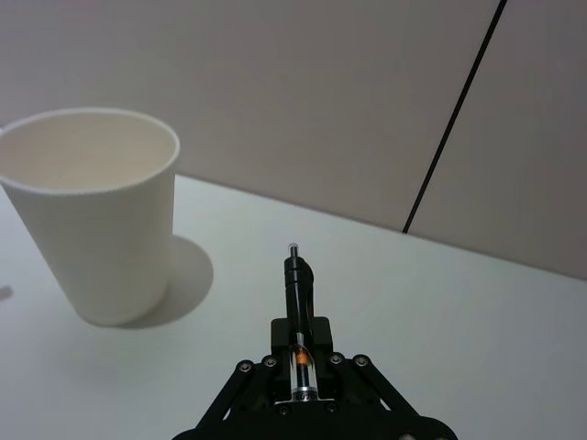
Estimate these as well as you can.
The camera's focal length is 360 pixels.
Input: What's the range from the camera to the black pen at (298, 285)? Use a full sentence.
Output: From the viewpoint of this photo, the black pen at (298, 285) is 16.7cm away.
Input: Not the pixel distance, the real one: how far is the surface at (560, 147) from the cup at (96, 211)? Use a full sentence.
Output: The segment joining the surface at (560, 147) and the cup at (96, 211) has a length of 31.2cm.
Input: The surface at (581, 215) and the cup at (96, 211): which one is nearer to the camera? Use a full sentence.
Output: Checking the surface at (581, 215) against the cup at (96, 211), the one with less depth is the cup at (96, 211).
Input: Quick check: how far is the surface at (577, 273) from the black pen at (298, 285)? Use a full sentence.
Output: Between the surface at (577, 273) and the black pen at (298, 285), the distance is 30.0cm.
